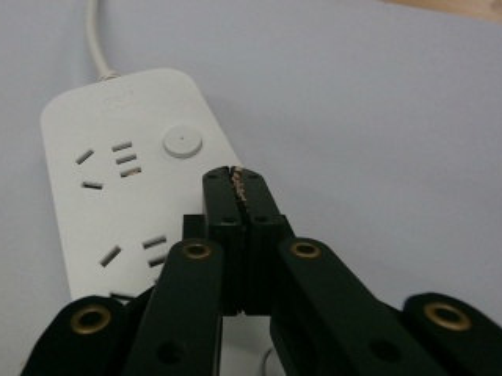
The depth of the power strip is 11.9 cm.
The physical width of the round button comes out to 1.4 cm.
The vector from the round button at (x=181, y=141) to the power strip at (x=113, y=188) has a length of 3.1 cm.
